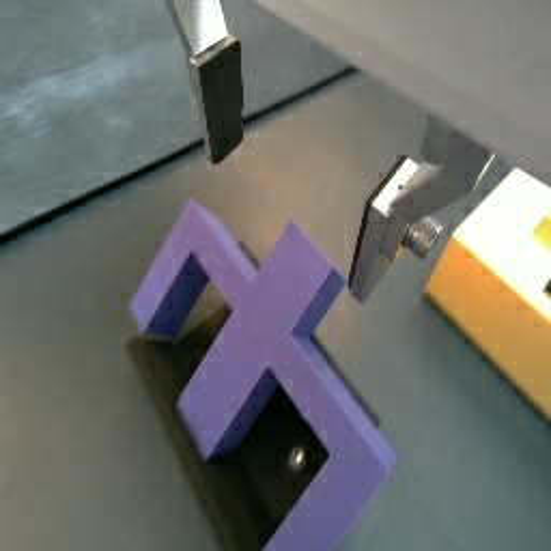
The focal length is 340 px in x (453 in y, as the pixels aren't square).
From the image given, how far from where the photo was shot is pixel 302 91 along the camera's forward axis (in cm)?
41.3

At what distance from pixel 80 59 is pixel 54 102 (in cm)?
3.8

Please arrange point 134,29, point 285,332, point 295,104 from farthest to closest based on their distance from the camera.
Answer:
point 295,104 → point 134,29 → point 285,332

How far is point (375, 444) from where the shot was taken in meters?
0.149

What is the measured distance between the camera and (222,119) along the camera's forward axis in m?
0.157

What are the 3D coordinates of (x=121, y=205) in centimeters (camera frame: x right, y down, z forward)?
(-13.4, -4.7, 30.4)

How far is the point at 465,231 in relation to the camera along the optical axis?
240 mm

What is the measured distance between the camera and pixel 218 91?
0.146 meters

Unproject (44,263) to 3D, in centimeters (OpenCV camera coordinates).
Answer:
(-18.0, -0.7, 26.6)

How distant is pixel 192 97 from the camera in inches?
13.45

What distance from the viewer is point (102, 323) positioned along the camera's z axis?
0.800ft

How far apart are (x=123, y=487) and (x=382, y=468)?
5.73 inches

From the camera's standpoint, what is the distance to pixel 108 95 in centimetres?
30.5

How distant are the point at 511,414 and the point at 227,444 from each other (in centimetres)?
19.8

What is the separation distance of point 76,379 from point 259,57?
0.310m

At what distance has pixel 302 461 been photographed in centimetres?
19.5

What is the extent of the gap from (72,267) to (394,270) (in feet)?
0.877

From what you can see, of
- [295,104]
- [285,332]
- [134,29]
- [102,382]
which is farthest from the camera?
[295,104]

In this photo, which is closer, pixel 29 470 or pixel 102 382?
pixel 29 470

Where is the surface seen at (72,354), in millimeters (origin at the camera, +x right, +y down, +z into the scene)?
(-137, 41, 231)

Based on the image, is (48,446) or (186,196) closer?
(48,446)

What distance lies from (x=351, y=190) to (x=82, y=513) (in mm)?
291
